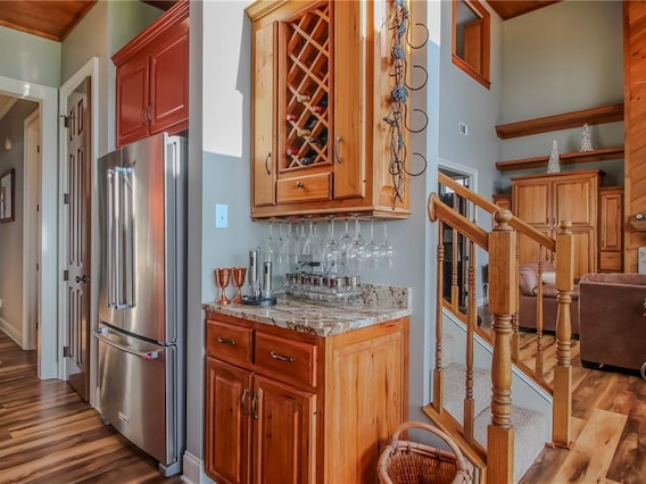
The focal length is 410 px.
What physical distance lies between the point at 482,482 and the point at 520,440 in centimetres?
46

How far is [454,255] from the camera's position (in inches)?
113

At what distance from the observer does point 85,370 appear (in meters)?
3.03

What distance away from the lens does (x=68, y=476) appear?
203 centimetres

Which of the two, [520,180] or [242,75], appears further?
[520,180]

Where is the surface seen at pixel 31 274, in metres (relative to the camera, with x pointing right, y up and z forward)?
(-3.05, -0.34, 4.18)

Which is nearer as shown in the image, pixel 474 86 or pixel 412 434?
pixel 412 434

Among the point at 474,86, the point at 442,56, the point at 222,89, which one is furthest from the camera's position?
the point at 474,86

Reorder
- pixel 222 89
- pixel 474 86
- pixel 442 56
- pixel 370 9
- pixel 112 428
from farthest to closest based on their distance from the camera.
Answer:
1. pixel 474 86
2. pixel 442 56
3. pixel 112 428
4. pixel 222 89
5. pixel 370 9

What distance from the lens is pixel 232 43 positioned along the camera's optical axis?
2.15 meters

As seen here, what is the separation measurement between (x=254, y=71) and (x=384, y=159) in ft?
3.15

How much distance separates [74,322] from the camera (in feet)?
10.9

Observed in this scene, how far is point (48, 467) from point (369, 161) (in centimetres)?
226

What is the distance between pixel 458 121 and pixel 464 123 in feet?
0.72

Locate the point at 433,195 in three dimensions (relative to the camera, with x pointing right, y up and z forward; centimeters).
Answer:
(50, 21, 187)

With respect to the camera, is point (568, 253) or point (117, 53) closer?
point (568, 253)

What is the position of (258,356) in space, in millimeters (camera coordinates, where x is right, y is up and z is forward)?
(-270, -479, 1710)

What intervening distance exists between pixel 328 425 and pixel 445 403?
0.77 metres

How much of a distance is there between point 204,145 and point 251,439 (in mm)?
1382

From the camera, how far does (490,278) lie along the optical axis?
162 centimetres

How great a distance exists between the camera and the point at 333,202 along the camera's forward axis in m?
1.84

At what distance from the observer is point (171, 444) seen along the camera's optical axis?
207cm

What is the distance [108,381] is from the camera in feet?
8.04
